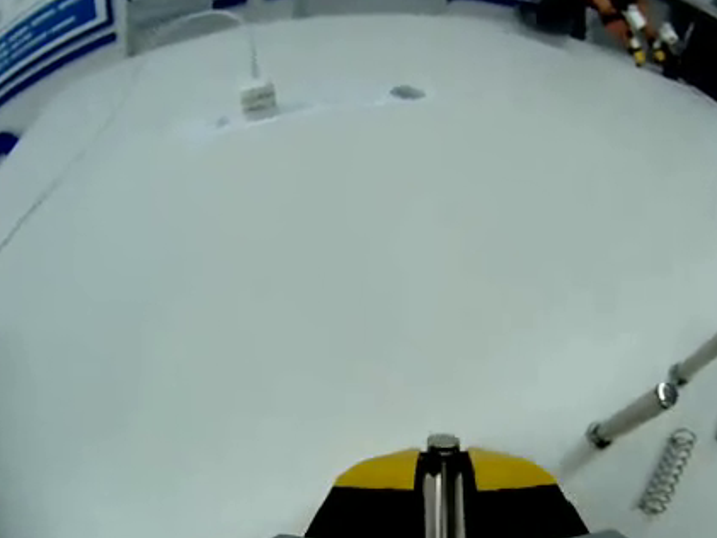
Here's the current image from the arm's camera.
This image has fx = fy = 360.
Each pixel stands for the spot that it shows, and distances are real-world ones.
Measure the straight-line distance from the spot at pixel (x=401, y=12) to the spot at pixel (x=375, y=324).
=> About 96.4 centimetres, straight-line.
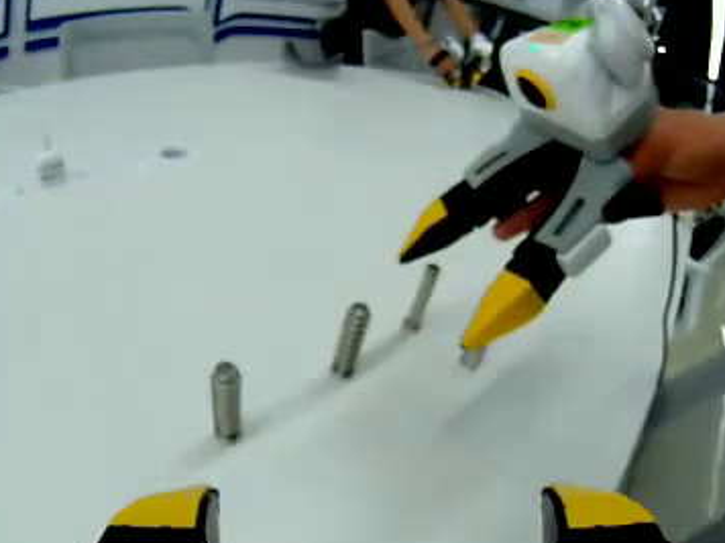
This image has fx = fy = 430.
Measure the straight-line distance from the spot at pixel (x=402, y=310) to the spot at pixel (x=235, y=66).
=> About 101.0 centimetres, straight-line.
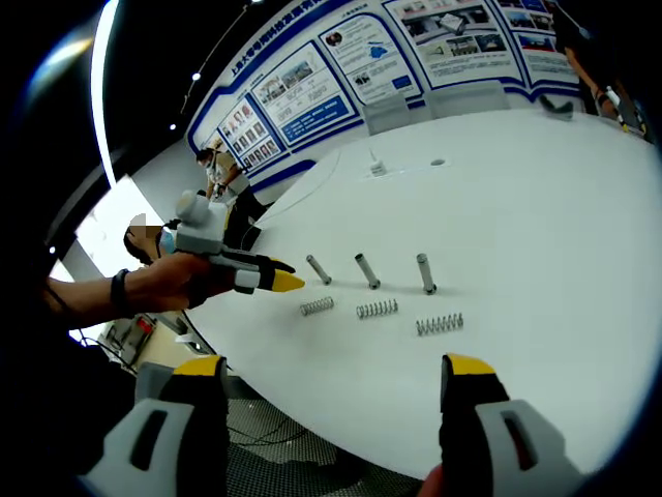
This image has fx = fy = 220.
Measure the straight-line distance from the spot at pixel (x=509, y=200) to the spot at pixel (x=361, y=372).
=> About 34.7 centimetres, straight-line.
